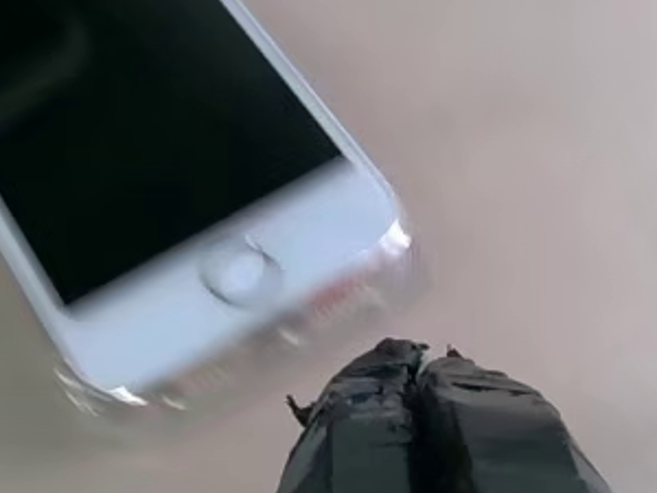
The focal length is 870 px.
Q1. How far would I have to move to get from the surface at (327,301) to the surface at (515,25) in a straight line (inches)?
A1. My estimate is 2.7 in.

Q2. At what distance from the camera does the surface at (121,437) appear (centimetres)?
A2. Its depth is about 12.7 cm.

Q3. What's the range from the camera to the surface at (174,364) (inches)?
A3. Looks like 5.2 in.

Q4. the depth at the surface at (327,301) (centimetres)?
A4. The surface at (327,301) sits about 14.0 cm away.

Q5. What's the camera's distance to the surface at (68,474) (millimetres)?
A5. It's roughly 124 mm from the lens.

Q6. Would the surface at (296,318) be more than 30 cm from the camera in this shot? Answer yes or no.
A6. no

